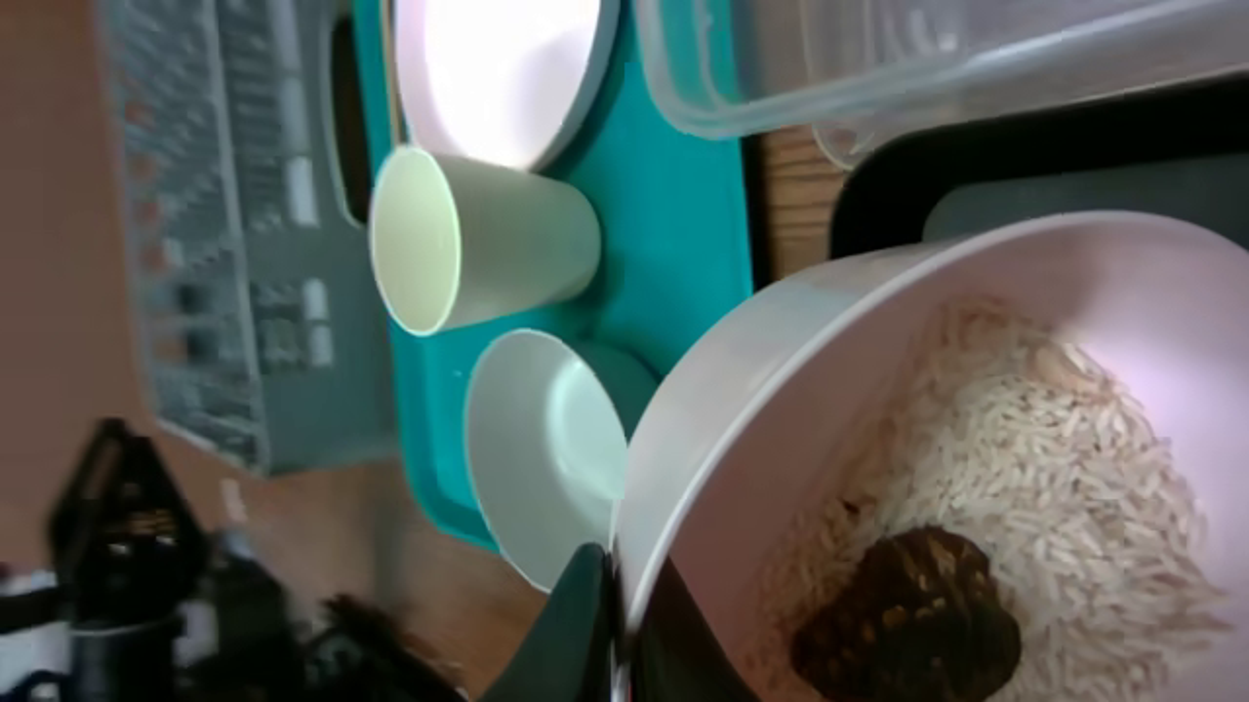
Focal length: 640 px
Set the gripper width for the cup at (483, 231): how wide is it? roughly 0.069m
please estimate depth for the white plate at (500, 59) roughly 0.340m
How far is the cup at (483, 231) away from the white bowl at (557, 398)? roughly 0.112m
